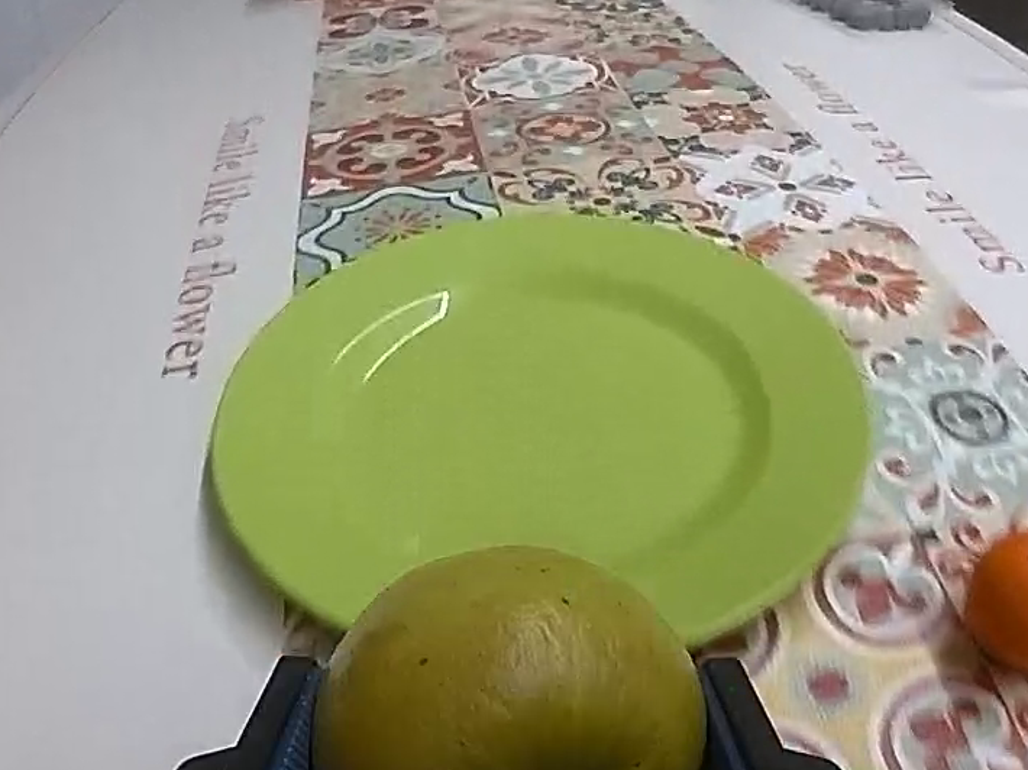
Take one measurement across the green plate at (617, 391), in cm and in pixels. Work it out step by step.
Real size ≈ 21.4 cm
Edge pixels: (219, 409), (868, 438)
Apparent size = √((868 - 219)² + (438 - 409)²) = 650 px
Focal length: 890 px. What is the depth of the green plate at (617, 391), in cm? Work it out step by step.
Depth = focal length × real size / apparent size = 890 × 21.4 / 650 = 29.3 cm
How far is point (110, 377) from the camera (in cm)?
34.7
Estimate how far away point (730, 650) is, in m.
0.237
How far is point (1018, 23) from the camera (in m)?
0.637
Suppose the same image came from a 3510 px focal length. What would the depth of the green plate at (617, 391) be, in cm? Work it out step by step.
Depth = focal length × real size / apparent size = 3510 × 21.4 / 650 = 115.6 cm
